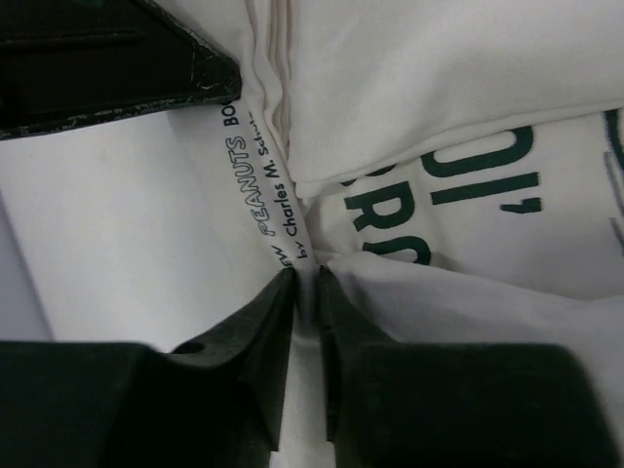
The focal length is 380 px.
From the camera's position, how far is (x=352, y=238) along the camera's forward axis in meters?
0.140

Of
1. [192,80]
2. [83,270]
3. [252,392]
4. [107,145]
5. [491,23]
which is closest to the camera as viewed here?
[252,392]

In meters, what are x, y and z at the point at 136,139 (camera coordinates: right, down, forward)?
(-0.109, -0.054, 0.225)

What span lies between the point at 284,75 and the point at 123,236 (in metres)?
0.192

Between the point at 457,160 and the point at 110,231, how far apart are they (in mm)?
261

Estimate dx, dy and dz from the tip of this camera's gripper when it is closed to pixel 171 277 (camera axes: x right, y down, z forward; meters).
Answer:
(-0.090, 0.010, 0.095)

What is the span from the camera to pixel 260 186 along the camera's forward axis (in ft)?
0.475

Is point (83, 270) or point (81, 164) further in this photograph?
point (83, 270)

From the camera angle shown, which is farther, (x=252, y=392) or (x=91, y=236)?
(x=91, y=236)

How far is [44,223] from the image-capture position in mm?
377

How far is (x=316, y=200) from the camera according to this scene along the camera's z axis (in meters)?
0.143

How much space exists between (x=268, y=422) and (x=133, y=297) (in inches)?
9.59

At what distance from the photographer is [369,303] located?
130mm

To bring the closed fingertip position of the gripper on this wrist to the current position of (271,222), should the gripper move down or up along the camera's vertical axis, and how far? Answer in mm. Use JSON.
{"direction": "up", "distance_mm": 22}

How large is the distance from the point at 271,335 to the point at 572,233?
0.264ft

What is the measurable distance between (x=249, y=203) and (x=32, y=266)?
436mm

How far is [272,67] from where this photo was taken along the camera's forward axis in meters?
0.139

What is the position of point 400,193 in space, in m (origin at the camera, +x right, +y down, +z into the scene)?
(0.026, -0.012, 0.124)

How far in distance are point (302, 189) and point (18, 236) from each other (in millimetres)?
475

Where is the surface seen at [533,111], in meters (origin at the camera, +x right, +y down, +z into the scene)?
(0.052, -0.029, 0.093)

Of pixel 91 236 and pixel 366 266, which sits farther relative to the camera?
pixel 91 236

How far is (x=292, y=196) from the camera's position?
14.1cm

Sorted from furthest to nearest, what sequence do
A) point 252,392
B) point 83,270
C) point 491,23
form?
1. point 83,270
2. point 491,23
3. point 252,392

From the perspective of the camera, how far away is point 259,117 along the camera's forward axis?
14.3cm

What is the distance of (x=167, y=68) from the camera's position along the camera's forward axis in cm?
13.1

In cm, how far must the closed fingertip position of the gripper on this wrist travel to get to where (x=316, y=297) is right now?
0.8

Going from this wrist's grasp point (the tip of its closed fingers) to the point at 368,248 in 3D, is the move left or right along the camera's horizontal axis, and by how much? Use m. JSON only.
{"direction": "right", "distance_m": 0.022}
